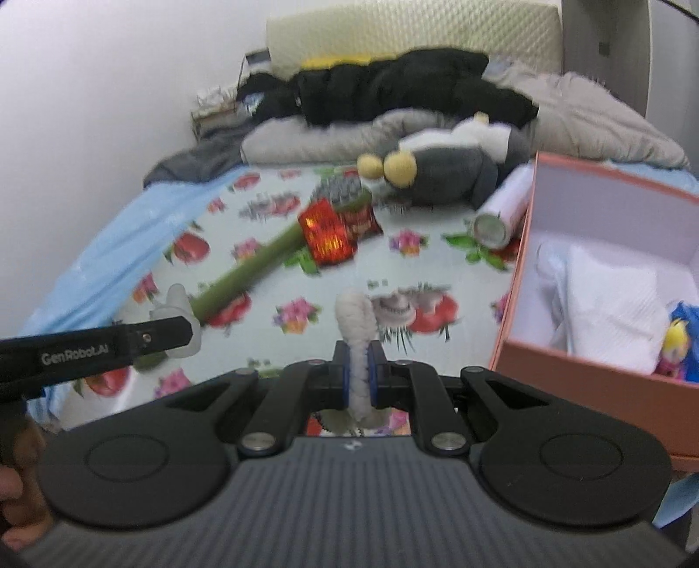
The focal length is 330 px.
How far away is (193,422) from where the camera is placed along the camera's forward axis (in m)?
0.057

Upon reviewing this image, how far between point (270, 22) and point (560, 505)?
2.287 metres

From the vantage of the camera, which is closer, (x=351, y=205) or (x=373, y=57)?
(x=351, y=205)

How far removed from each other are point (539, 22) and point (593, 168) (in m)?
1.797

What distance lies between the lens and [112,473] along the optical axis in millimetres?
36

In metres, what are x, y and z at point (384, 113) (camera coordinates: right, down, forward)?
(0.069, -0.373, 0.712)

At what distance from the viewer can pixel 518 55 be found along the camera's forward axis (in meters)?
1.432

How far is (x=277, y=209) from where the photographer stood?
58.9cm

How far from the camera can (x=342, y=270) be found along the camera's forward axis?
0.430 m

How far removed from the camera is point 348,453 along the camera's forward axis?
0.174ft

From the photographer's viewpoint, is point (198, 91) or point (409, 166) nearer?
point (409, 166)

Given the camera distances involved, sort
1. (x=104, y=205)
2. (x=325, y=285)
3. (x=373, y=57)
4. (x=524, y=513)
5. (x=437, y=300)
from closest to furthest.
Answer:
(x=524, y=513), (x=437, y=300), (x=325, y=285), (x=104, y=205), (x=373, y=57)

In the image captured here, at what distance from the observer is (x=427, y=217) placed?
1.635 ft

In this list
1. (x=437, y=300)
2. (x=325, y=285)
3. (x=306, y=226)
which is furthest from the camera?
(x=306, y=226)

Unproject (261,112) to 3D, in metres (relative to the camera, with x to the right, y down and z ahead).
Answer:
(-0.324, -0.545, 0.995)

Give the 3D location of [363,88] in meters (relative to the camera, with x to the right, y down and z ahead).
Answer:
(0.020, -0.453, 0.723)

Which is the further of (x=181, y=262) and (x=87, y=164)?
(x=87, y=164)

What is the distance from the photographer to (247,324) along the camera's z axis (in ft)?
1.228

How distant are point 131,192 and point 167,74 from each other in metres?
0.715

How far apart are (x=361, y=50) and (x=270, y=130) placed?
4.055ft

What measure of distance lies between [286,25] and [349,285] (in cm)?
196.9

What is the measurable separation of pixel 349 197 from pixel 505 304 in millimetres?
286

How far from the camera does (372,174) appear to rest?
0.523 meters
